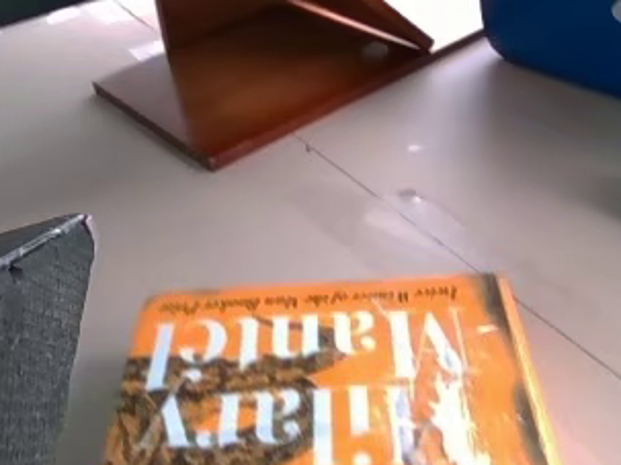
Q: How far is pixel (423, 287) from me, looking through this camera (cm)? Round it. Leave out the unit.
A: 33
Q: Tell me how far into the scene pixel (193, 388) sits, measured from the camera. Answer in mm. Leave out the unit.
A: 305
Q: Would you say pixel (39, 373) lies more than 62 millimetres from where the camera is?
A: yes
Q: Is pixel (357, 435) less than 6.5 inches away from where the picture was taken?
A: no
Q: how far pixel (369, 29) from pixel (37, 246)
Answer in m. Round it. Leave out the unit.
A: 0.52
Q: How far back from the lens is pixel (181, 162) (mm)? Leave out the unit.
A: 489
